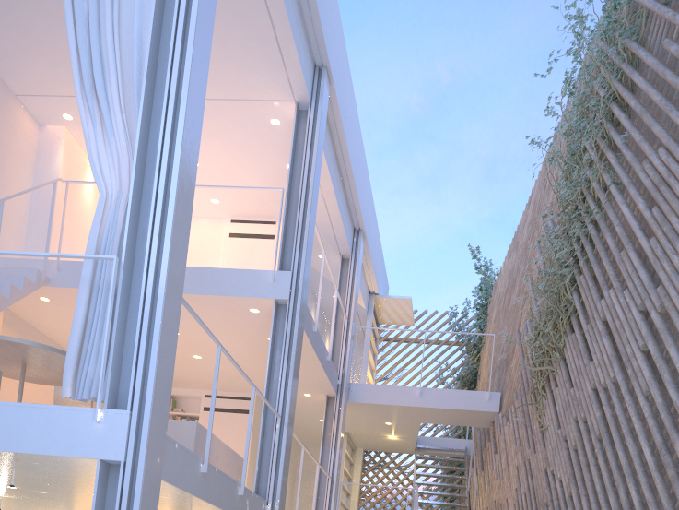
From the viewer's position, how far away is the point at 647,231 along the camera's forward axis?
321 cm

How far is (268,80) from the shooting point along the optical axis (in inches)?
197

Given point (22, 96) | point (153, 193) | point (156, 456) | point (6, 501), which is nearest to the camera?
point (156, 456)

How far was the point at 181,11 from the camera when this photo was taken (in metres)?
3.04

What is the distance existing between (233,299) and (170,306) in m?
2.04

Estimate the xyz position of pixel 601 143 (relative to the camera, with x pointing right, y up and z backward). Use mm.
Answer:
(1233, 482, -4039)

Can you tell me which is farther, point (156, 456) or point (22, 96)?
point (22, 96)

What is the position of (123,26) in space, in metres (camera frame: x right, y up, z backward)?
(-0.76, 0.74, -3.25)

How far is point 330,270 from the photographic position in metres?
5.74

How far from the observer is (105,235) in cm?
288

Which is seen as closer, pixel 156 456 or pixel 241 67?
pixel 156 456

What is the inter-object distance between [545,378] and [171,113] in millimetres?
2502

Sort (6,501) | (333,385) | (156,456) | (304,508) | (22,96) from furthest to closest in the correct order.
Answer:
1. (304,508)
2. (333,385)
3. (22,96)
4. (6,501)
5. (156,456)

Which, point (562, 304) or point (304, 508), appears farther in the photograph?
point (304, 508)

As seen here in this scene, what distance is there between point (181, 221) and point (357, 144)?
11.9 feet

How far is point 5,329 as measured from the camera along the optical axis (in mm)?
5226

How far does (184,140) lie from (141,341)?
0.69 m

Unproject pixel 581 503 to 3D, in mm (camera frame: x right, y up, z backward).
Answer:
(1122, -1066, -3353)

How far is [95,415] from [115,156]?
0.95 metres

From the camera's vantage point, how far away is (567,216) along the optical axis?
4.40m

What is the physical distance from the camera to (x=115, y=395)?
100 inches

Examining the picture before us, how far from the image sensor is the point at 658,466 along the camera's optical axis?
239 centimetres

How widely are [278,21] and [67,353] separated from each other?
245 centimetres
